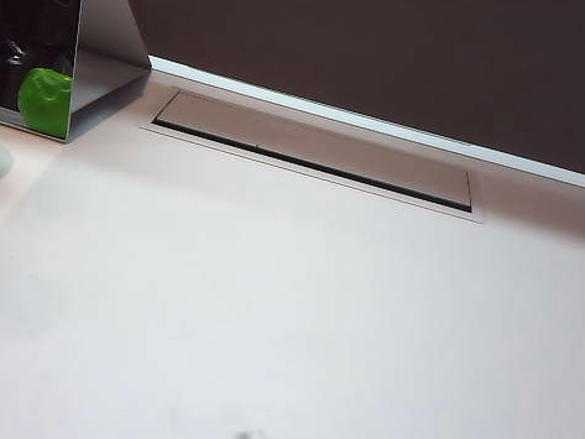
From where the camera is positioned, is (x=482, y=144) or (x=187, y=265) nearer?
(x=187, y=265)

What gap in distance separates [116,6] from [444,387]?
1.652ft

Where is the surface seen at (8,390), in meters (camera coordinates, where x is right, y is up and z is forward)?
(-0.175, -0.105, 0.341)

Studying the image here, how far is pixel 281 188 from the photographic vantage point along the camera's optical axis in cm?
58.7

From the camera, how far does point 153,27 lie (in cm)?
71.3

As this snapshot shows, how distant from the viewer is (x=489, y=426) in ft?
1.31

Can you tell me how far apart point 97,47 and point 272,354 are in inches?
18.69

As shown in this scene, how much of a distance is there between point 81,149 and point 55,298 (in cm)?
20.8

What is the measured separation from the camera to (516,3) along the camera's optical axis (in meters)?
0.62

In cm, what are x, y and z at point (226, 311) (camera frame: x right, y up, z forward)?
(-5.1, -7.1, 43.2)

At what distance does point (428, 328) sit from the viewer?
0.47 m

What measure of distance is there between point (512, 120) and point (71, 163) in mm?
514

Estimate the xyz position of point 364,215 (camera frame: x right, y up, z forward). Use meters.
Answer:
(0.074, 0.004, 0.581)

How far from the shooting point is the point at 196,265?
18.34 inches

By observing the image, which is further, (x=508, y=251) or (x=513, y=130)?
(x=513, y=130)

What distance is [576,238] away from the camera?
0.64 meters

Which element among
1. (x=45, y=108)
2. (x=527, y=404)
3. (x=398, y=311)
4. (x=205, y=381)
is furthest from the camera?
(x=45, y=108)

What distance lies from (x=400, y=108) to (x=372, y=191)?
0.503ft

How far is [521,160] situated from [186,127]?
1.396 feet

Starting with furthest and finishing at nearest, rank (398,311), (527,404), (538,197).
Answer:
(538,197), (398,311), (527,404)

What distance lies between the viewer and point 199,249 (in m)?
0.48

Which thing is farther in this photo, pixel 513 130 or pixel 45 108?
pixel 513 130

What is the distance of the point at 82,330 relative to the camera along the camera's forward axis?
38.8cm
